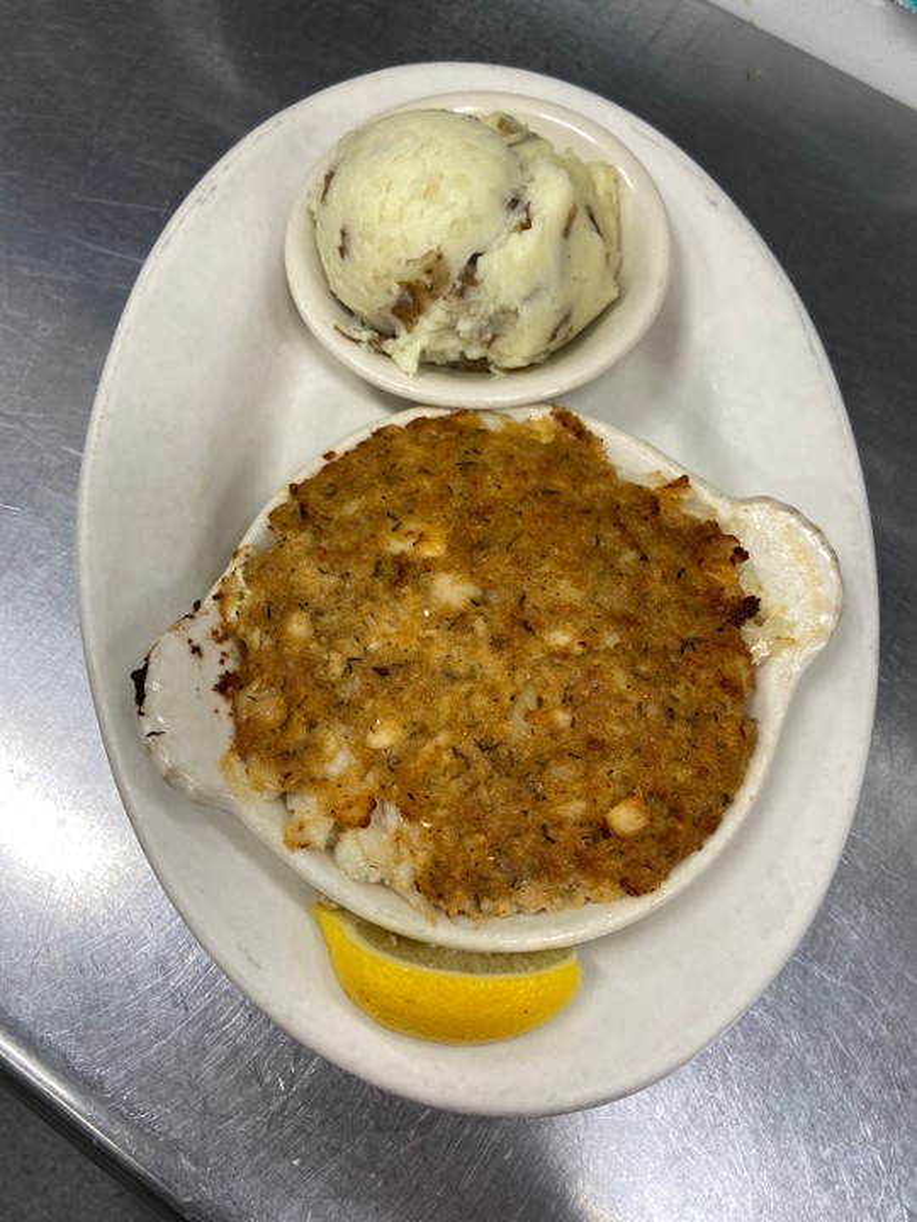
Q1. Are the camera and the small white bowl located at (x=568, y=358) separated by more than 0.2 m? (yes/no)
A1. yes

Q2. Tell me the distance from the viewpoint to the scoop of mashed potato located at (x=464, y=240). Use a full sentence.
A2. The distance from the camera to the scoop of mashed potato located at (x=464, y=240) is 49.3 cm.

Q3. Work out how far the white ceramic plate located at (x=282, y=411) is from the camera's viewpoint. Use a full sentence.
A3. In this image, the depth of the white ceramic plate located at (x=282, y=411) is roughly 55.5 cm.

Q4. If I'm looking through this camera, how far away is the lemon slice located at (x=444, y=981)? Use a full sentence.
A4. The camera sees the lemon slice located at (x=444, y=981) at a depth of 46.2 cm.

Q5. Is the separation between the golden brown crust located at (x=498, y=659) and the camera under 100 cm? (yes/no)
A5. yes

